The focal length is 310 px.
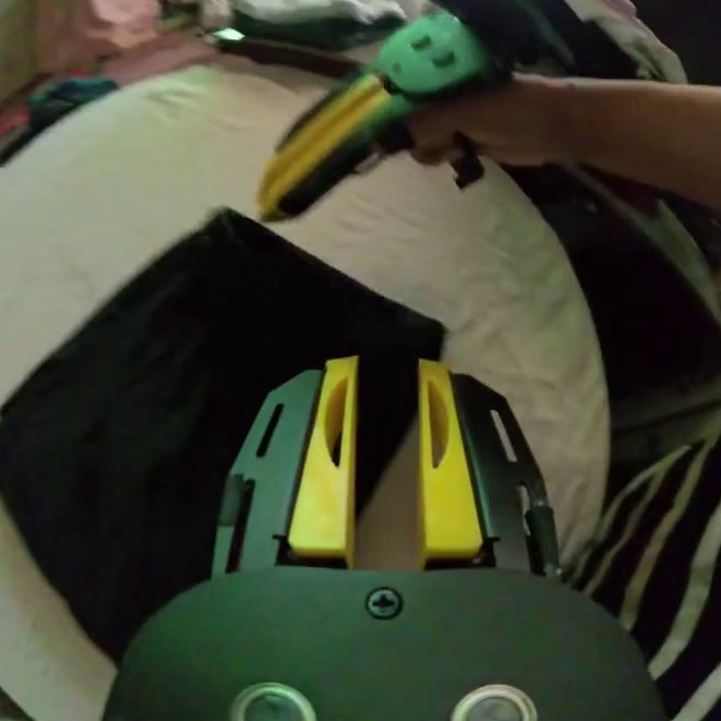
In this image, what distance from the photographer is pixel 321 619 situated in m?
0.042

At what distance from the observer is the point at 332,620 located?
0.042m

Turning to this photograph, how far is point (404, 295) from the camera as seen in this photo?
1.058 ft

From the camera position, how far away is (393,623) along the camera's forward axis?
4.1 cm

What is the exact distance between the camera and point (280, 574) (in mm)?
49
